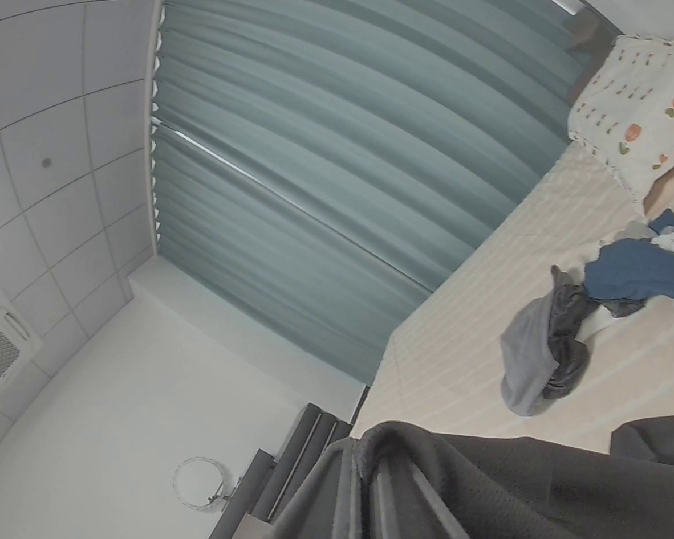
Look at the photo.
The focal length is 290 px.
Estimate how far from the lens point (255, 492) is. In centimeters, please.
210 centimeters.
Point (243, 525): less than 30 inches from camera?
Nope.
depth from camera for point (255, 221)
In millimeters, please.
2264 millimeters.
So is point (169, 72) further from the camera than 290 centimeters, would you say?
Nope.
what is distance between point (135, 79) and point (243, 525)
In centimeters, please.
359 centimeters.
